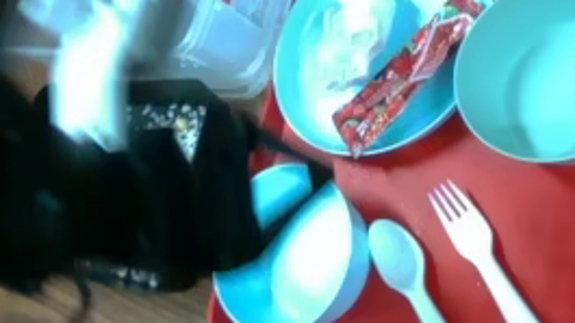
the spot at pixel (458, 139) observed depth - 47.7 cm.
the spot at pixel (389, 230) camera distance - 47.7 cm.
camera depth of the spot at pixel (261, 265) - 53.9 cm.
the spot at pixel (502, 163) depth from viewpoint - 45.4 cm.
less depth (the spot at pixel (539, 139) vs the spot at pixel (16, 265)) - The spot at pixel (16, 265).
